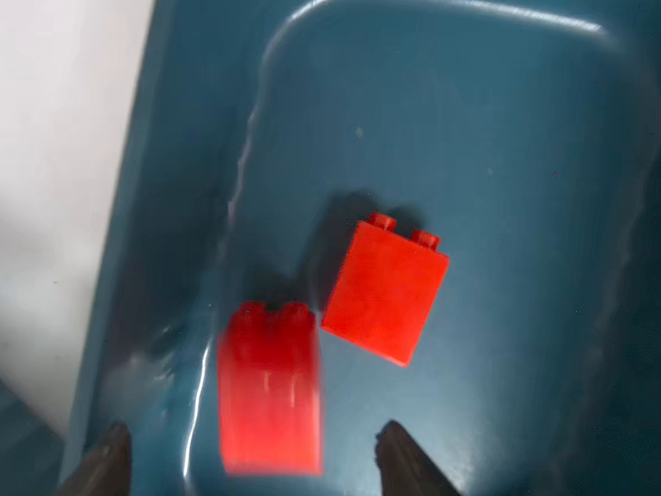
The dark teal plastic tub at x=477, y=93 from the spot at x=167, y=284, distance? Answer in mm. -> 125mm
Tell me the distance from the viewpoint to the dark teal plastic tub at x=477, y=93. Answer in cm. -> 15cm
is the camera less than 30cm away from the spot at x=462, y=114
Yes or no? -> yes
